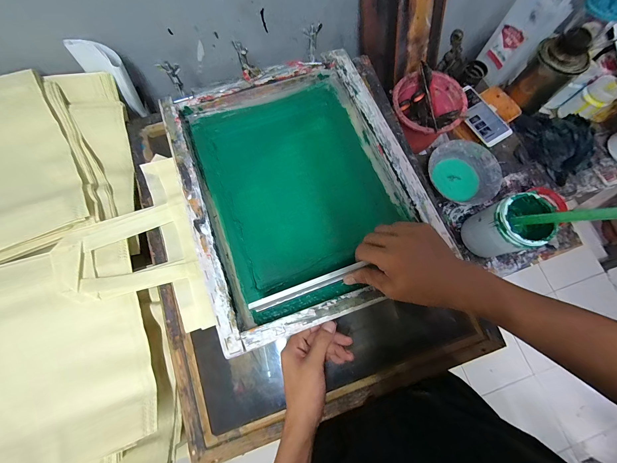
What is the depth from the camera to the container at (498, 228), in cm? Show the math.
Edges: (460, 231), (556, 211)
True size across the view ≈ 20.1 cm
Size in the image = √((556 - 460)² + (231 - 211)²) = 98 px
Focal length ≈ 260 px
Distance = focal length · true size / size in the image = 260 · 20.1 / 98 = 53.3 cm
